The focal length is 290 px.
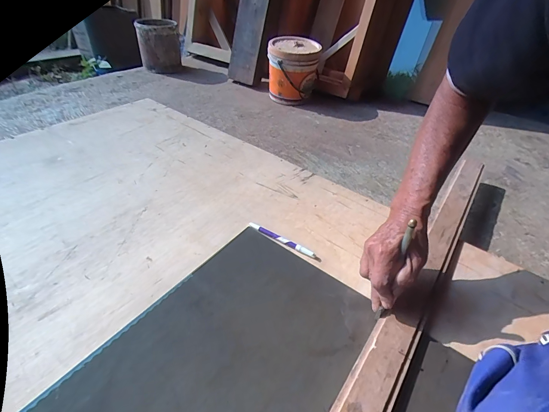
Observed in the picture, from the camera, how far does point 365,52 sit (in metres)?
1.144

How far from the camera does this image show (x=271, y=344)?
0.408 metres

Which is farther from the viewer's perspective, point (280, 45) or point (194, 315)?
point (280, 45)

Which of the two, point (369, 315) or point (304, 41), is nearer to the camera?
point (369, 315)

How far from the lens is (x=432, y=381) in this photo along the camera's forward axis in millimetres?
383

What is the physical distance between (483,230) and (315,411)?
568mm

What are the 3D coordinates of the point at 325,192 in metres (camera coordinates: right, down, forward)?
(0.117, -0.030, 0.673)

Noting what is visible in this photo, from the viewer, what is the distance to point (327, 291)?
1.579ft

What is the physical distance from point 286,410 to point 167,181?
1.673 feet

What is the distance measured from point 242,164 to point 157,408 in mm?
524

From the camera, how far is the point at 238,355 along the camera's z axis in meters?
0.395

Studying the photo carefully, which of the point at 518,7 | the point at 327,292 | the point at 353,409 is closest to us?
the point at 518,7

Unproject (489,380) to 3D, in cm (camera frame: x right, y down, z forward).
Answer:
(17.1, 13.9, 23.4)

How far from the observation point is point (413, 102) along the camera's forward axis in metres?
1.189

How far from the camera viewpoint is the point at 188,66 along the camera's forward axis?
55.83 inches

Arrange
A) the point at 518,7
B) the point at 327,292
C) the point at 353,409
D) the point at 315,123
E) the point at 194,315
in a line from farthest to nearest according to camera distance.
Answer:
the point at 315,123 → the point at 327,292 → the point at 194,315 → the point at 353,409 → the point at 518,7

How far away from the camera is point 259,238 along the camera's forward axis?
0.552 m

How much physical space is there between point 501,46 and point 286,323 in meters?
0.406

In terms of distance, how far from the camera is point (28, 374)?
0.366m

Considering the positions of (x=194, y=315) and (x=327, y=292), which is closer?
(x=194, y=315)

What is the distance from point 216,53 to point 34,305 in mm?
1385

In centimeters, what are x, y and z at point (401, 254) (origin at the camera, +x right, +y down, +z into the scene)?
(17.5, 6.7, 40.4)

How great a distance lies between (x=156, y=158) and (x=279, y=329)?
1.705 ft
